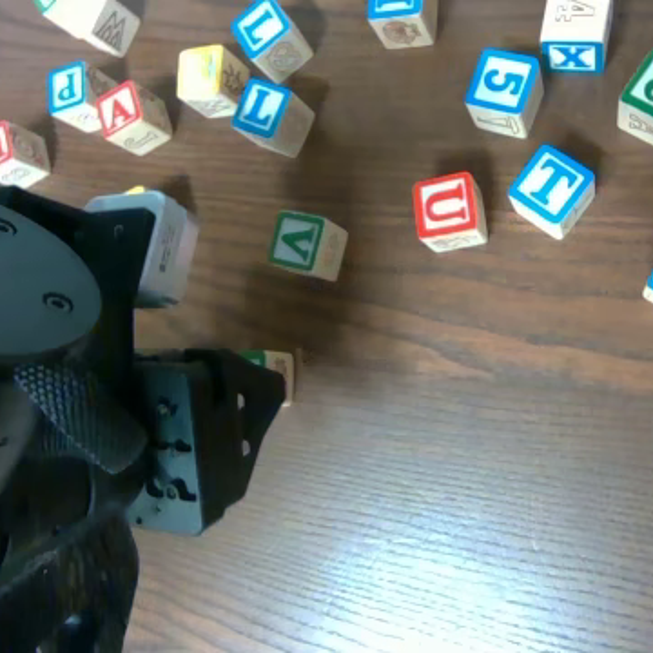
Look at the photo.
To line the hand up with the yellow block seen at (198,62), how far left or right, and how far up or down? Left by 5.1 inches, up by 2.7 inches.
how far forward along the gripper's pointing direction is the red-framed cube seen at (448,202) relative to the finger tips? Approximately 8.5 inches.
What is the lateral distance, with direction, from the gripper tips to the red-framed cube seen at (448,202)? Right by 0.6 inches.
